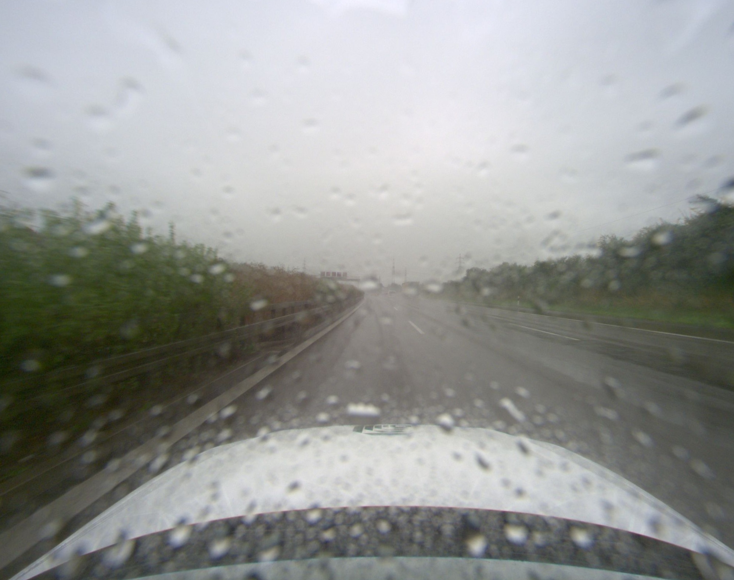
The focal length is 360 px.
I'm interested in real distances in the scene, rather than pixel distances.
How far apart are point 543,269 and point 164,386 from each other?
45.7 meters

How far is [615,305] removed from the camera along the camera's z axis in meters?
25.3

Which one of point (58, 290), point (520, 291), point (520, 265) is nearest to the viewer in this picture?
point (58, 290)

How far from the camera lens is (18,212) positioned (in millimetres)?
3285

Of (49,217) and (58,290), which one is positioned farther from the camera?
(49,217)

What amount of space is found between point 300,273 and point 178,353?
1093 cm

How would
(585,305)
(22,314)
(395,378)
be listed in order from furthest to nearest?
(585,305)
(395,378)
(22,314)

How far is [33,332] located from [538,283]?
46274 mm

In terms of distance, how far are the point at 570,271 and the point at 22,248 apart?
42.2 meters

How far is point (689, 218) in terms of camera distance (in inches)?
800

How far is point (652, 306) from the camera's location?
21.8 meters

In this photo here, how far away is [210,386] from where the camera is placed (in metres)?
5.70

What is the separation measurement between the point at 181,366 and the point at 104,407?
1444mm

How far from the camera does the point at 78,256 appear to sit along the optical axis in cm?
370

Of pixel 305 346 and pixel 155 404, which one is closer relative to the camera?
pixel 155 404

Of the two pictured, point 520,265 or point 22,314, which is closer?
point 22,314

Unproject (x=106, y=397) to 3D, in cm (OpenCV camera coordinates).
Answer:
(-272, 111, 382)

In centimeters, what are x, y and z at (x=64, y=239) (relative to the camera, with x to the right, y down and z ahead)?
(-306, -50, 370)

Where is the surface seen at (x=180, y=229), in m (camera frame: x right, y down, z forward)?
(-3.03, -0.97, 5.91)

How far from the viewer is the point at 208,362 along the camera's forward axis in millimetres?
6369

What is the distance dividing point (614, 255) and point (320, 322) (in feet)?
87.4

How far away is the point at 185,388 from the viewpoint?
524 centimetres

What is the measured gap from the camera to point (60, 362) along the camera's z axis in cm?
339
